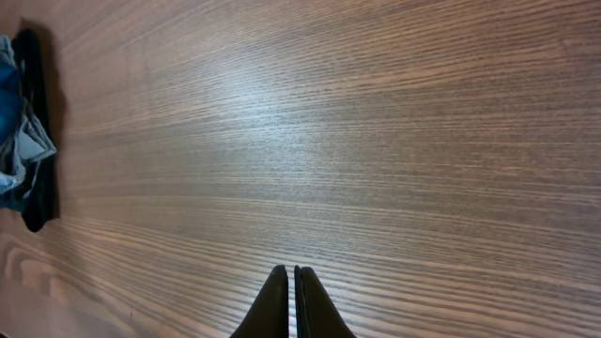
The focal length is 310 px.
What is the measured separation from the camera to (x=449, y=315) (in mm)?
201

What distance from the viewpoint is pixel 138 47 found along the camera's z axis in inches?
13.81

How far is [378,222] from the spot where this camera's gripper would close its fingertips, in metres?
0.140

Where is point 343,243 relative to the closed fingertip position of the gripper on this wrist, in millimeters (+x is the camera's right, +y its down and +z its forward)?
(36, 24, 142)

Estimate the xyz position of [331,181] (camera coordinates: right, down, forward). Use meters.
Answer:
(0.026, 0.011, 0.238)

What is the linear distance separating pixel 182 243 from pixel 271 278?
11.20 inches

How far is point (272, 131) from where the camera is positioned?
0.262 m

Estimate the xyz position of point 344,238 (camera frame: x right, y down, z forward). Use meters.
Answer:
(0.036, 0.054, 0.236)

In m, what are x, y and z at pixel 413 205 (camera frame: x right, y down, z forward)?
(0.079, 0.025, 0.208)

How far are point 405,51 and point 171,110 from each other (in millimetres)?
243

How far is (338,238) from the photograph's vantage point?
23.8 centimetres

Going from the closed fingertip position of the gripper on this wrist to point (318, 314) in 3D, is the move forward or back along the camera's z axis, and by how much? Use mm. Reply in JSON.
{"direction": "back", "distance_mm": 32}

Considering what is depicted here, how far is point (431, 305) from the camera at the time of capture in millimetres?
206

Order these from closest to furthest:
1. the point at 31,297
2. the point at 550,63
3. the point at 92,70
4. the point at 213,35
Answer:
the point at 550,63, the point at 213,35, the point at 92,70, the point at 31,297

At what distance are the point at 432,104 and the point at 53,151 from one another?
0.542 m

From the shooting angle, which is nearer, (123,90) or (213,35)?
(213,35)

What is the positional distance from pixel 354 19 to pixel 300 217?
6.20 inches

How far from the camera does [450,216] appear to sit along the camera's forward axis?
19.7cm

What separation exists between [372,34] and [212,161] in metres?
0.184

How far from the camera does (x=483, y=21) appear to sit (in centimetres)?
18.0

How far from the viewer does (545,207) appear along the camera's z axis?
17.2 cm

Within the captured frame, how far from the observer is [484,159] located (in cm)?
18.5

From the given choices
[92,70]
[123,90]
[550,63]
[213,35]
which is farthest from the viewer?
[92,70]

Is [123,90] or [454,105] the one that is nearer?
[454,105]

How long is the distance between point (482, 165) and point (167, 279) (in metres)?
0.337

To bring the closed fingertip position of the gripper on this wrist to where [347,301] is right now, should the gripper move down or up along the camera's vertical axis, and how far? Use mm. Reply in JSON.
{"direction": "down", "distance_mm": 70}

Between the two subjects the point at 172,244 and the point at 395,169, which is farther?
the point at 172,244
